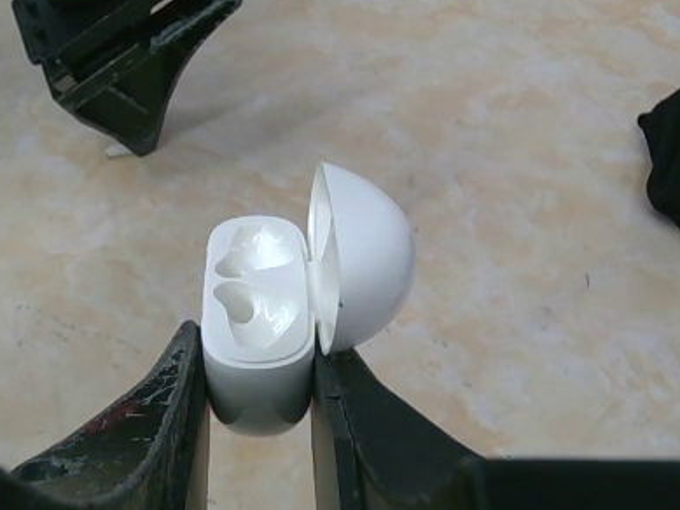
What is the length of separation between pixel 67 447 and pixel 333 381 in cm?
4.2

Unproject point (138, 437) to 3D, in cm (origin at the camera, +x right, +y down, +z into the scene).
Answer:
(-2.5, 2.3, 8.5)

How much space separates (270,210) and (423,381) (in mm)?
125

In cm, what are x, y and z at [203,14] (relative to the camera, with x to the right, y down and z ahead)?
(-6.3, -11.1, 31.0)

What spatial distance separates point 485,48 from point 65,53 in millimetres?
286

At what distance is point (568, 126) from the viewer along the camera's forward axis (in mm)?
423

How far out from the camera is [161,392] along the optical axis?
10.2 centimetres

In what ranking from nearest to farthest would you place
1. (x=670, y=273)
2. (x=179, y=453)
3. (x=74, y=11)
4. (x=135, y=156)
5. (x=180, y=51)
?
1. (x=179, y=453)
2. (x=74, y=11)
3. (x=180, y=51)
4. (x=670, y=273)
5. (x=135, y=156)

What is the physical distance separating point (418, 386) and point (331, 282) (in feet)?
0.655

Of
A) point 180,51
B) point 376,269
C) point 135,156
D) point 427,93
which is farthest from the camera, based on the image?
point 427,93

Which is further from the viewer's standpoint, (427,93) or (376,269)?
(427,93)

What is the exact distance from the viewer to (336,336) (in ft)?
0.387

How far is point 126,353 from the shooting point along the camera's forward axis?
1.015 ft

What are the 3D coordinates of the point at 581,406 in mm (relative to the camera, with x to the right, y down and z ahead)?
(104, 66, 306)

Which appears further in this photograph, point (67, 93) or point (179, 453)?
point (67, 93)

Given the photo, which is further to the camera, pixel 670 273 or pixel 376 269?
pixel 670 273

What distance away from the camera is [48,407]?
29.0 centimetres

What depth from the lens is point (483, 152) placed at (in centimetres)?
40.5

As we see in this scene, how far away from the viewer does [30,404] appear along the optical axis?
0.953 feet

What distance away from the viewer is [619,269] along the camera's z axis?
13.99 inches

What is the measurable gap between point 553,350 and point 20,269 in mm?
262

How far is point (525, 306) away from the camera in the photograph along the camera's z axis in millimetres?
338

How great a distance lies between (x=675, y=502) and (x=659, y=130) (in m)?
0.405
